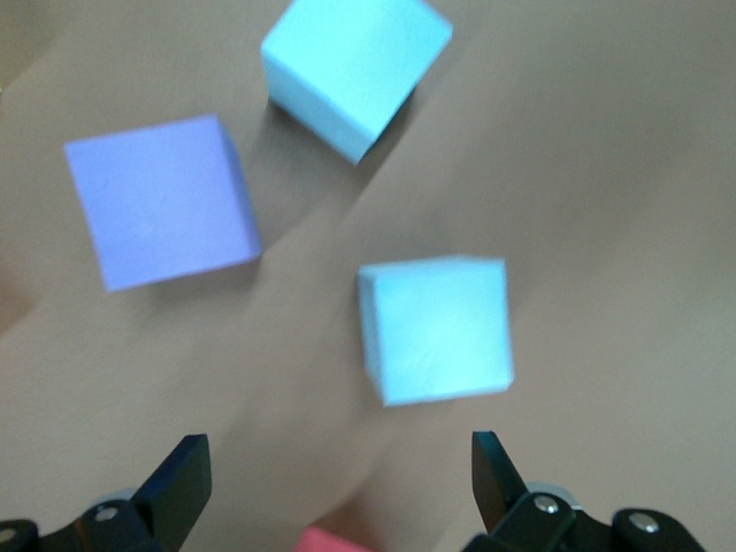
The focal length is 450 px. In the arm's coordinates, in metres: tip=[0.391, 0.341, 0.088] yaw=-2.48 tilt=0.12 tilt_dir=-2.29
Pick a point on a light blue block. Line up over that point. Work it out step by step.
Light blue block: pixel (432, 313)
Where the gripper would land: (330, 367)
Error right in the image ≈ 0.044 m
Error up in the image ≈ 0.040 m
Image right, in the arm's axes = (cos(yaw), sin(yaw)) = (cos(-2.48), sin(-2.48)) = (-0.789, -0.614)
Image up, in the arm's axes = (-sin(yaw), cos(yaw)) = (0.614, -0.789)
Move = error right × image right + error up × image up = 0.044 × (-0.789, -0.614) + 0.040 × (0.614, -0.789) = (-0.010, -0.059) m
Goal = tip + move = (0.391, 0.341) + (-0.010, -0.059) = (0.381, 0.282) m
Length of the move = √((-0.010)² + (-0.059)²) = 0.060 m
Lined up to begin with (within 0.02 m)? 0.060 ≥ 0.02, so no
